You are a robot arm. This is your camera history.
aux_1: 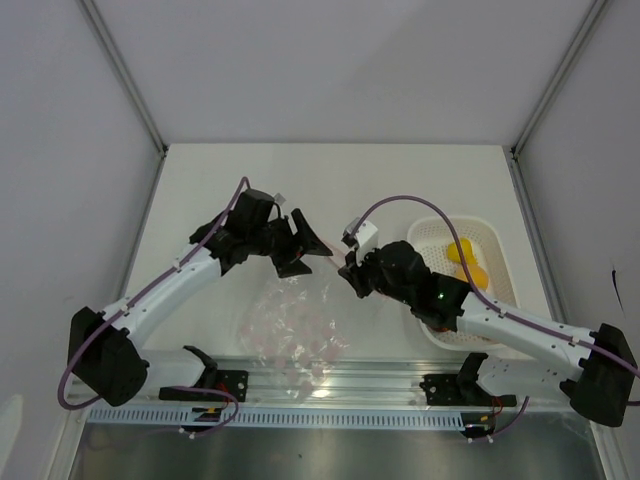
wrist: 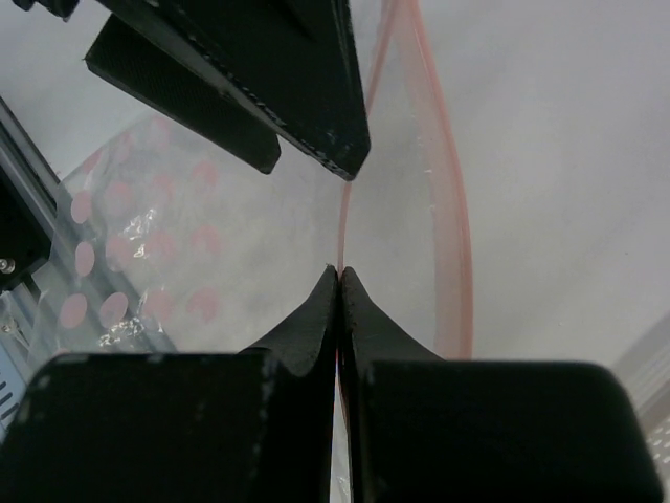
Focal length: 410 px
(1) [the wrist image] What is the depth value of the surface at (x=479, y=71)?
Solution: Roughly 26.7 cm.
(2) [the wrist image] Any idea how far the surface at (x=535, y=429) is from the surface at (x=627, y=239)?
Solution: Estimated: 25.1 cm.
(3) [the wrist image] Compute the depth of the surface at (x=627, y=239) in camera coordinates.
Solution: Its depth is about 23.7 cm.
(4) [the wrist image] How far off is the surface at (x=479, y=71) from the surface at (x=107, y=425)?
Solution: About 28.4 cm.
